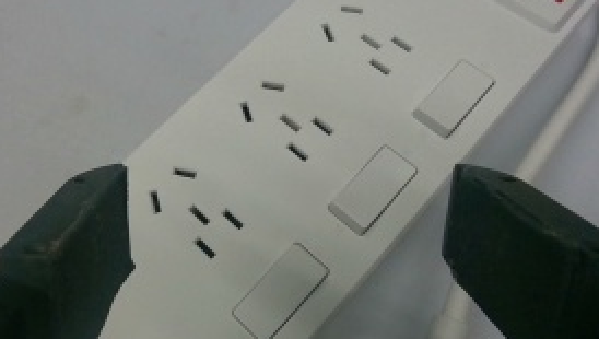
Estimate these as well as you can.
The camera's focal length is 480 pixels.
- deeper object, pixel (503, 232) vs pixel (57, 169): Pixel (57, 169).
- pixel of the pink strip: Not in view.
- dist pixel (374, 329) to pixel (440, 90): 0.09 m.
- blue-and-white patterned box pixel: Blue-and-white patterned box not visible.
